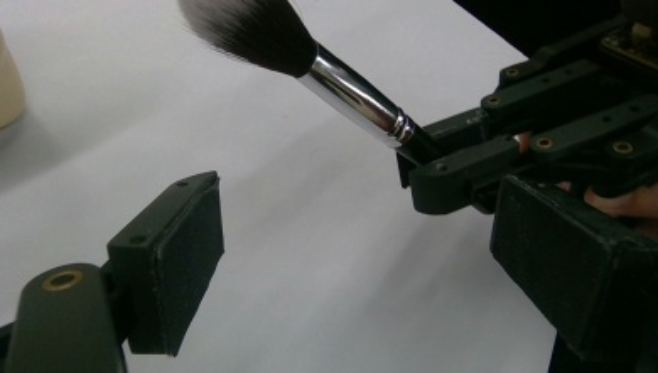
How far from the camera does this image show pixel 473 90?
1.176ft

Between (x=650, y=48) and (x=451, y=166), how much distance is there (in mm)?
96

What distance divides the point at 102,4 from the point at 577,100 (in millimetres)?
294

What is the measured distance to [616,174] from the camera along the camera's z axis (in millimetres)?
125

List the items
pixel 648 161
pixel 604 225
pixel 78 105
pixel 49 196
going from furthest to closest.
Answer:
1. pixel 78 105
2. pixel 49 196
3. pixel 648 161
4. pixel 604 225

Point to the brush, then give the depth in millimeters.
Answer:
(334, 71), 108 millimeters

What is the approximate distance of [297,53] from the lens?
9.7cm

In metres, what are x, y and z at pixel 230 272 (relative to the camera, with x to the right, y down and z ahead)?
(-0.052, 0.045, 0.192)

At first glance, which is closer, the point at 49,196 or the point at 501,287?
the point at 49,196

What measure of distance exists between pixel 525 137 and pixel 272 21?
124 mm

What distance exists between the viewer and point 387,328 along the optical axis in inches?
8.19

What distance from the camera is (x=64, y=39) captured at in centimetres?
22.6

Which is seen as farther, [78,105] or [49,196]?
[78,105]

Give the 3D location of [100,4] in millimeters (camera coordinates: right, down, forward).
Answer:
(-158, -126, 250)

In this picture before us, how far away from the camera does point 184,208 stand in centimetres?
8.0

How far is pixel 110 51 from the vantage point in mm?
233

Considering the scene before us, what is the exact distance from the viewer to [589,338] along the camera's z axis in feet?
0.23

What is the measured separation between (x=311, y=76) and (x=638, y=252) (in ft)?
0.27
